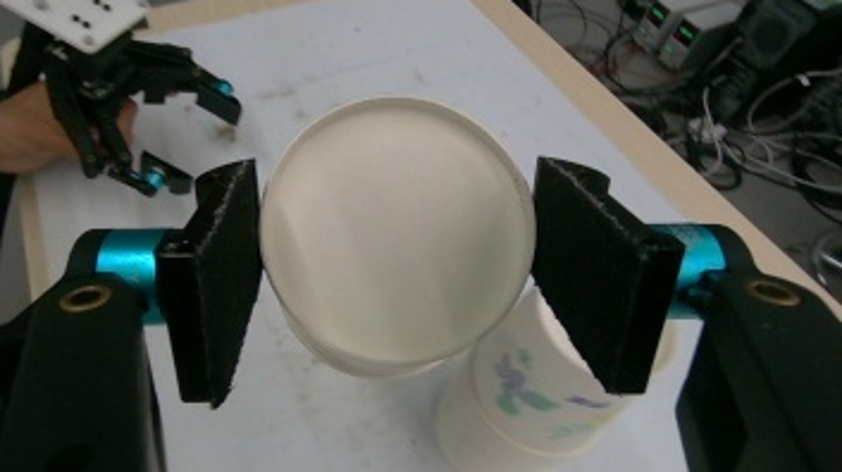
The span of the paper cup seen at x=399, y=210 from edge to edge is 5 cm.
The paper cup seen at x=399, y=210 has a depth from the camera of 11 cm.
